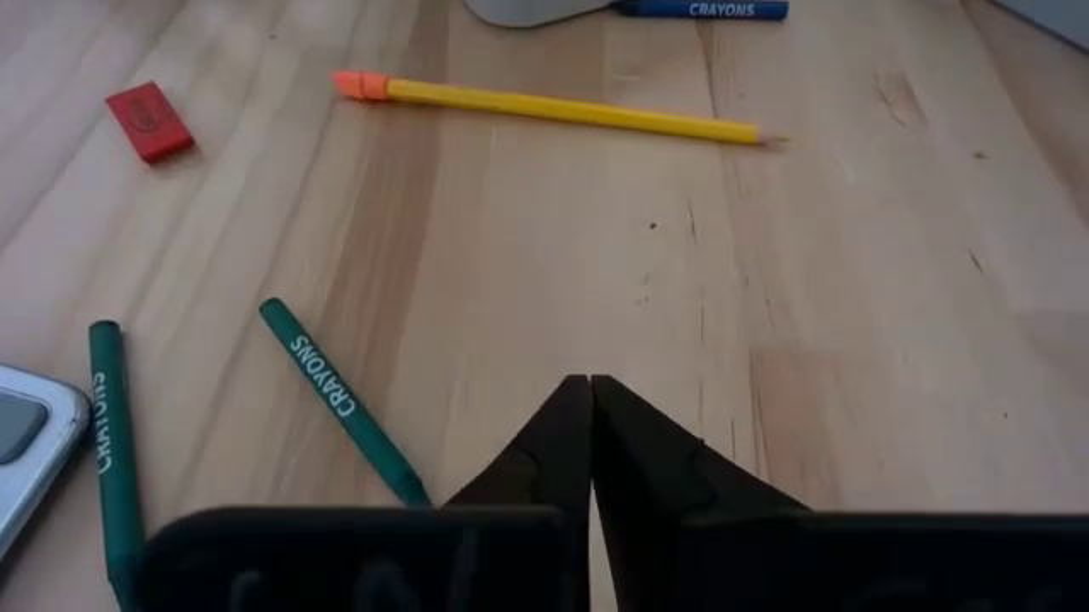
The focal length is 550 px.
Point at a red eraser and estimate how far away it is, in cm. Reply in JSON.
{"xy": [150, 123], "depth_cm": 21.8}
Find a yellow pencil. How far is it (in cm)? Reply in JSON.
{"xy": [562, 111], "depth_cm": 22.6}
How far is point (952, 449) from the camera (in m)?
0.161
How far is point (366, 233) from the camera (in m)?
0.198
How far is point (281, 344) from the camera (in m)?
0.170
